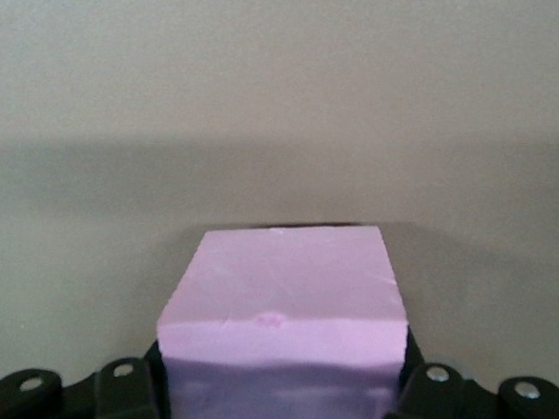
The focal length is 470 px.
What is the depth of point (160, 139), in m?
0.186
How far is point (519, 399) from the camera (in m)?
0.104
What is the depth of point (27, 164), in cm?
19.3
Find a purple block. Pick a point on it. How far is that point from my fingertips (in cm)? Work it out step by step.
Where the fingertips would meet: at (292, 341), depth ≈ 16.4 cm
Purple block: at (282, 327), depth ≈ 12.1 cm
Forward = object depth - fingertip depth = 12.1 - 16.4 = -4.3 cm
Right of the fingertips ≈ 0.0 cm
Down from the fingertips ≈ -2.0 cm
Straight-line distance = √(forward² + right² + down²) = √((-4.3)² + 0.0² + (-2.0)²) = 4.7 cm
